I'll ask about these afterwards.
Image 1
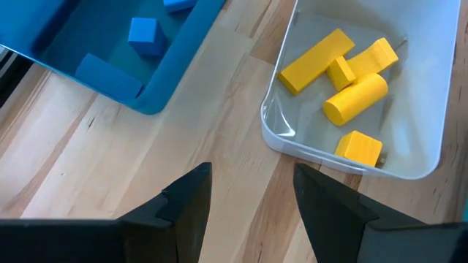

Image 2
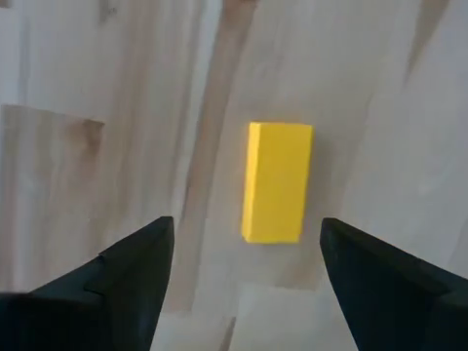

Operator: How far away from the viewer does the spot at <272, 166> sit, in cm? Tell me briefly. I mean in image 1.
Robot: 26 centimeters from the camera.
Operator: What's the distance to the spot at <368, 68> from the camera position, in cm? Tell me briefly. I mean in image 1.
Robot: Around 25 centimeters.
